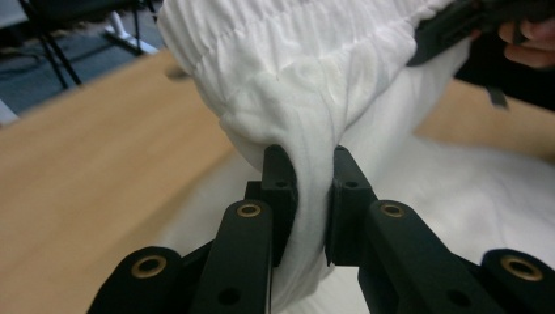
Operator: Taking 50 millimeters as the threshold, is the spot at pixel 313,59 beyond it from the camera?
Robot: Yes
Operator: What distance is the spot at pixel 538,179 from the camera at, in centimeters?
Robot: That's 31.8 centimeters.
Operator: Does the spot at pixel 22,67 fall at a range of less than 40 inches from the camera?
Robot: No
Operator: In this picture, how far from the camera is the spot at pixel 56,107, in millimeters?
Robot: The depth is 413 millimeters.
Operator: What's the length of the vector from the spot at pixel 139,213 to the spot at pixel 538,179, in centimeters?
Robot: approx 43.8 centimeters
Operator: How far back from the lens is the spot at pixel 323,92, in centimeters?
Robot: Close to 11.0 centimeters.
